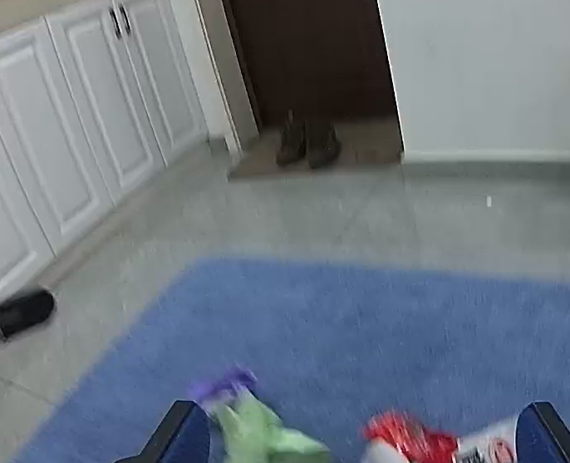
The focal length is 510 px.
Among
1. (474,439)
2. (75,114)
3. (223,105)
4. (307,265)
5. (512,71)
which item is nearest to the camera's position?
(474,439)

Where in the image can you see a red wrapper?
(407, 439)

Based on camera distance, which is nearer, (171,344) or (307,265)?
(171,344)

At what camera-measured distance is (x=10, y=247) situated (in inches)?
64.05

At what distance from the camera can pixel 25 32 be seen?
160.4 cm

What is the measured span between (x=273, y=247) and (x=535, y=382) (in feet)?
4.273

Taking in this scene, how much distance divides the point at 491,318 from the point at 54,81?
182.7 centimetres

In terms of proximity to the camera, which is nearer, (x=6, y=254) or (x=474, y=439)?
(x=474, y=439)

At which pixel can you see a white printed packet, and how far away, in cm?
[486,451], 28.0 cm

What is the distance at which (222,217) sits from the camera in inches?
75.38

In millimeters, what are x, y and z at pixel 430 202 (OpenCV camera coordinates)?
(463, -97, 1588)

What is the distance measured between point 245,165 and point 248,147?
246 mm

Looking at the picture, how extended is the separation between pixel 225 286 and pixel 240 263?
0.146 ft

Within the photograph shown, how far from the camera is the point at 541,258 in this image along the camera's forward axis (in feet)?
3.911

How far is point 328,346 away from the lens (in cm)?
45.3

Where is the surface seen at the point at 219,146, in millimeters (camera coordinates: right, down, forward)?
(-339, -433, 2588)

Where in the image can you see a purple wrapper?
(226,386)

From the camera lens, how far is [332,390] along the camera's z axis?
40.5 centimetres

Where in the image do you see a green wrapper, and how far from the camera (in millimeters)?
(259, 443), 329 millimeters

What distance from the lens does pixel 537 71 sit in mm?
1328

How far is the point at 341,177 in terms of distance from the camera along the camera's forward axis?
1929 millimetres
